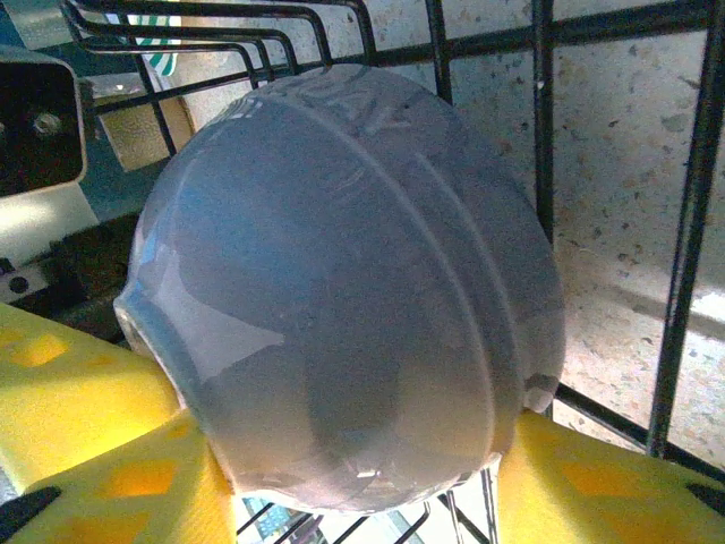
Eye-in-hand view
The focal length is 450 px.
How much distance separates the camera from the surface at 239,319?
about 7.9 cm
Let me know the depth of the surface at 215,368.
about 8.0 cm
Answer this for the image: the surface at 19,281 closer to the camera than the surface at 580,494? Answer yes or no.
no
How long would a straight line from the surface at 19,281 to the surface at 215,368 be?
about 12.1 cm
